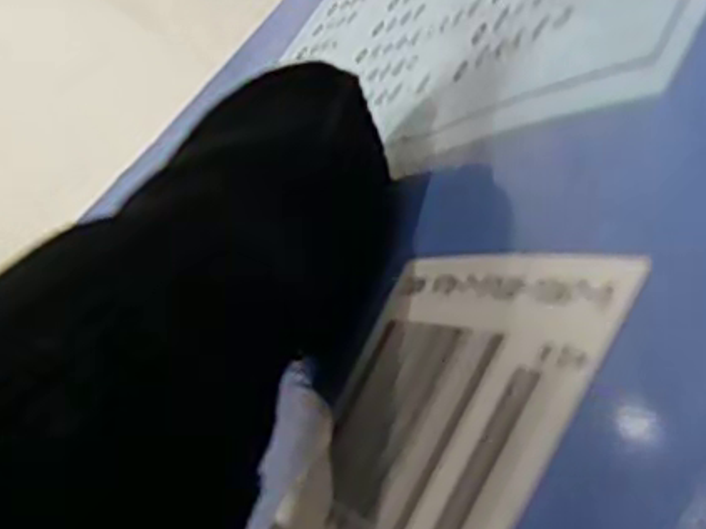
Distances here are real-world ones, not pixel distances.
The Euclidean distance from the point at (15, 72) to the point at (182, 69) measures 12 cm.
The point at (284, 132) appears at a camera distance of 10 cm.
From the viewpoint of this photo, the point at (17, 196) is 67 cm away.
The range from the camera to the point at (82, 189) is 67 cm.
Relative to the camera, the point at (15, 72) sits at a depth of 70 cm.
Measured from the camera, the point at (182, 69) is 70 cm away.
